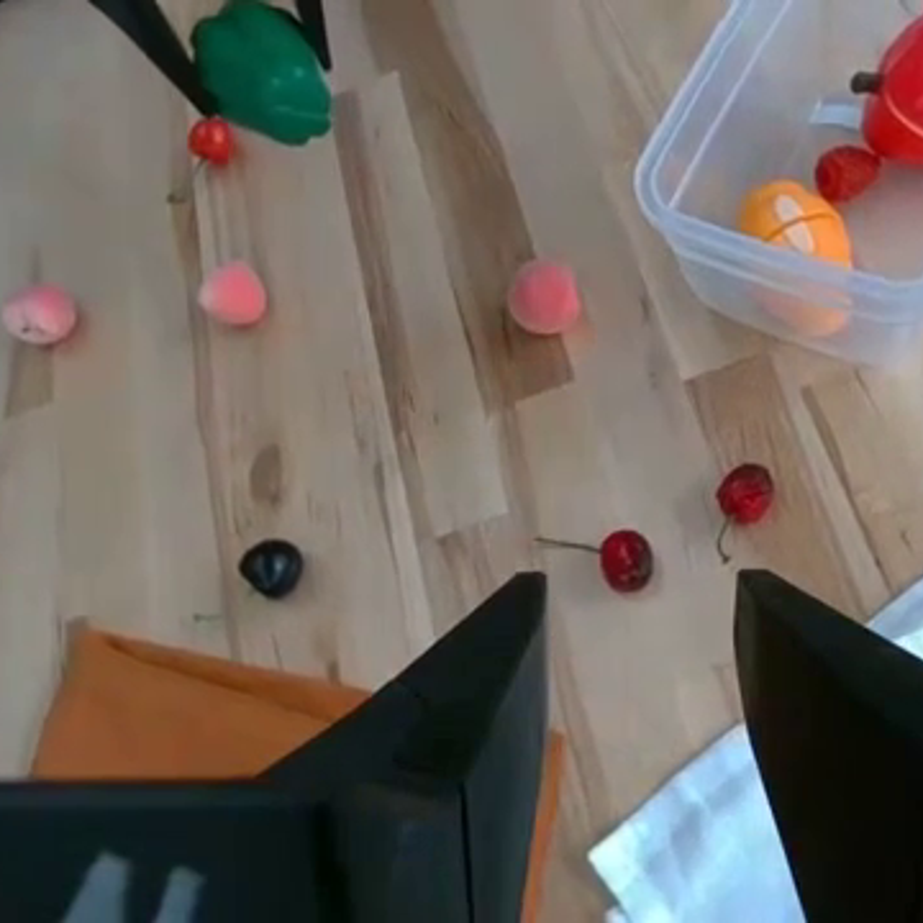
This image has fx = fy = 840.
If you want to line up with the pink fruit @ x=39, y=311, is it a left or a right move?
Left, I think.
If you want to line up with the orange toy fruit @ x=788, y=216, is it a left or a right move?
Right, I think.
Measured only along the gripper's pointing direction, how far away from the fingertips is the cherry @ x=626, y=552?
Something like 194 millimetres.
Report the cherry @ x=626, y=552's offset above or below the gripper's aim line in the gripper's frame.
Move 89 millimetres down.
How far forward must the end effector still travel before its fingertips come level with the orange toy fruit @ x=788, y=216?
Approximately 253 millimetres.
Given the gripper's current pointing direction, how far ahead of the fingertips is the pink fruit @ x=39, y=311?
Around 337 millimetres forward.
